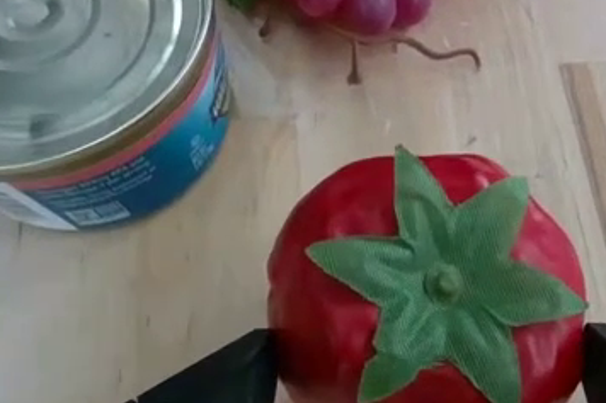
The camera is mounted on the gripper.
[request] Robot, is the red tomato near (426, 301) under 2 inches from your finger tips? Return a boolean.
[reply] True
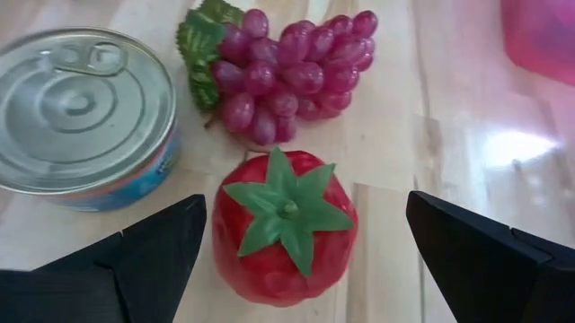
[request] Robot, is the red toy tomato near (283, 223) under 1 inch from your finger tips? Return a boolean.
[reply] True
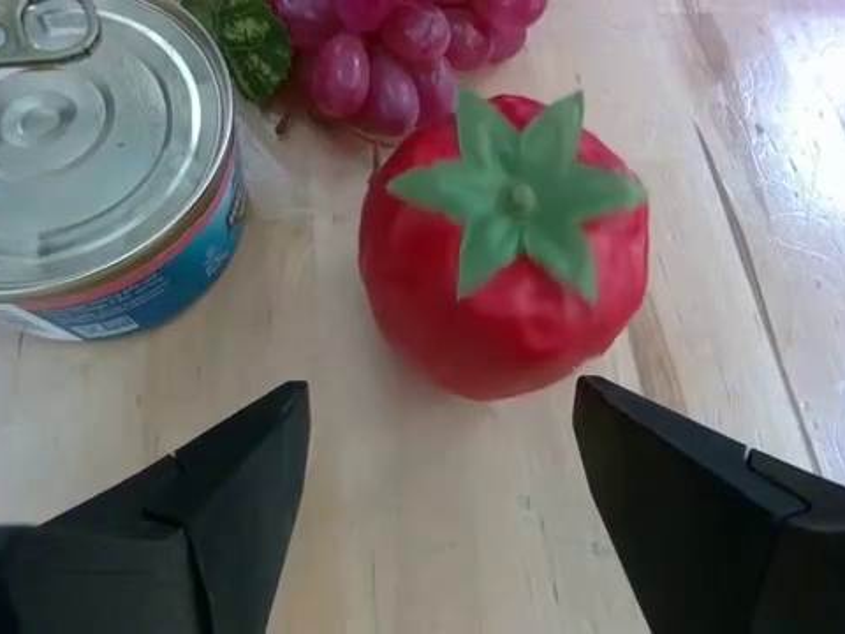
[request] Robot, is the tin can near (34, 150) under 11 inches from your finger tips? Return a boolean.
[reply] True
